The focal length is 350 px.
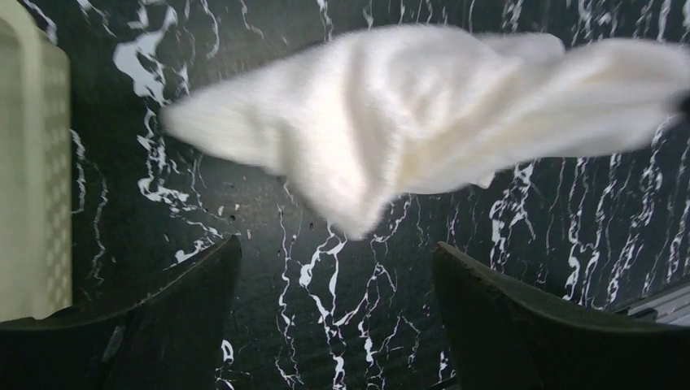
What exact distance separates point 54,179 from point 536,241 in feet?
1.50

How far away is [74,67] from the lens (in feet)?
0.66

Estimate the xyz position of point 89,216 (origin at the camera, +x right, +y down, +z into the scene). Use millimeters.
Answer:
(-161, 12, 225)

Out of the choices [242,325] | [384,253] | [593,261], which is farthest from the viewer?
[593,261]

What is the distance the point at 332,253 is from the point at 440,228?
0.383 feet

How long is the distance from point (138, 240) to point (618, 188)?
55.6 cm

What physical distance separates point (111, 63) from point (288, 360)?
0.27 metres

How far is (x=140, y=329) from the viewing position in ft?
0.25

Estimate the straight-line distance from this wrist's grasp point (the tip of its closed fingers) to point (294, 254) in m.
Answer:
0.15

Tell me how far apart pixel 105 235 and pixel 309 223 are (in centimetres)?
14.4

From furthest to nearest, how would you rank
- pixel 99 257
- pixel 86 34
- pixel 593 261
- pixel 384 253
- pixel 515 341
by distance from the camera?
pixel 593 261 → pixel 384 253 → pixel 99 257 → pixel 86 34 → pixel 515 341

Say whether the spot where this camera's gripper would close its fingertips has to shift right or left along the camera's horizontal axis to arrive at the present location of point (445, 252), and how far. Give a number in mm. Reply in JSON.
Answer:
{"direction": "right", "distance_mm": 41}

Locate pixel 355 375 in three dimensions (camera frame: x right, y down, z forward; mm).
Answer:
(17, 180, 355)

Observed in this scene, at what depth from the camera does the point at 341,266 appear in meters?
0.31

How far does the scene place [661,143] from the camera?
47.4 centimetres

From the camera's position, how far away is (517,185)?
0.38 meters

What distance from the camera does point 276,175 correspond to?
268 millimetres

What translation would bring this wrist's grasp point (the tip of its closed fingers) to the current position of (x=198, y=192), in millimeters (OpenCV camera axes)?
(-97, -23, 99)

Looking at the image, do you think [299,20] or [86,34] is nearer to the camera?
[86,34]

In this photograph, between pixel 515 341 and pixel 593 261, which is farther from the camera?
pixel 593 261

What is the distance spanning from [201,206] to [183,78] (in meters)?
0.09

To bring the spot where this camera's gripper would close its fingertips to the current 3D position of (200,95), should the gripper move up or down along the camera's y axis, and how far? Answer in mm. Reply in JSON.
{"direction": "up", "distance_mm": 85}

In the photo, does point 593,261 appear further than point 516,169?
Yes

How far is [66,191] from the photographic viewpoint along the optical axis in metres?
0.20

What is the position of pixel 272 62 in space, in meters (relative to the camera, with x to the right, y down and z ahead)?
(-0.047, -0.096, 0.246)

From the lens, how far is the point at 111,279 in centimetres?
24.0

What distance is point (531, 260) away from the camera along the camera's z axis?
42.4 centimetres
